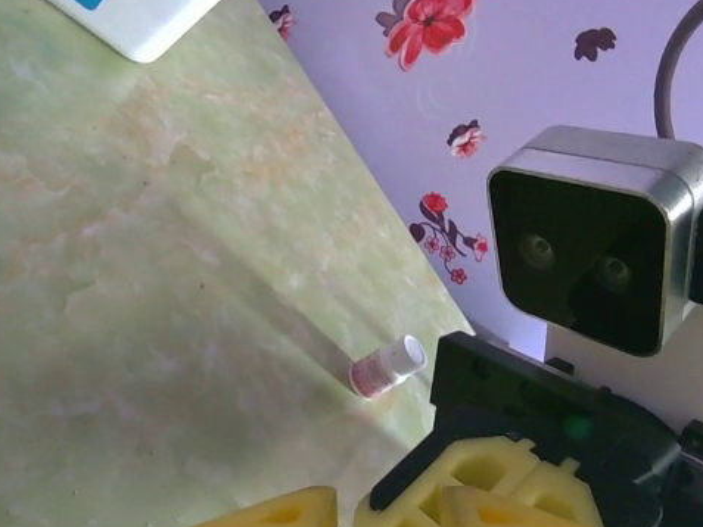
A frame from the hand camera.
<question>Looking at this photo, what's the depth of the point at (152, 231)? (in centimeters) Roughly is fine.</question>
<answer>approximately 34 cm</answer>
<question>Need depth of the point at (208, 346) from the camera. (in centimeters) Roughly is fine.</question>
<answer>approximately 32 cm</answer>
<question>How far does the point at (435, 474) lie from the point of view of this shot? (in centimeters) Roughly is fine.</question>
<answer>approximately 13 cm</answer>
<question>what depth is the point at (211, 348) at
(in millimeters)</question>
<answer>approximately 323 mm</answer>
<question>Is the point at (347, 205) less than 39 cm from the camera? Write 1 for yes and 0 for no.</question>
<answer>0</answer>
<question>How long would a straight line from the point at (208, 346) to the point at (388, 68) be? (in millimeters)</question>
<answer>approximately 479 mm</answer>
